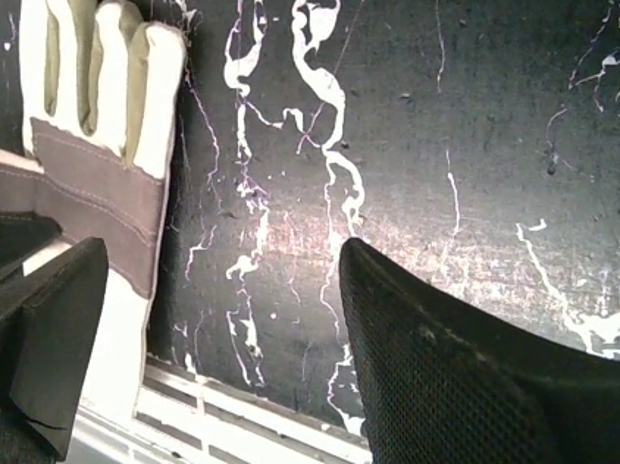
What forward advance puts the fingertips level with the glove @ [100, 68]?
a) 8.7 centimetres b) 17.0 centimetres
b)
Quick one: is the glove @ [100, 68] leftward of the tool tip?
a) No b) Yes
b)
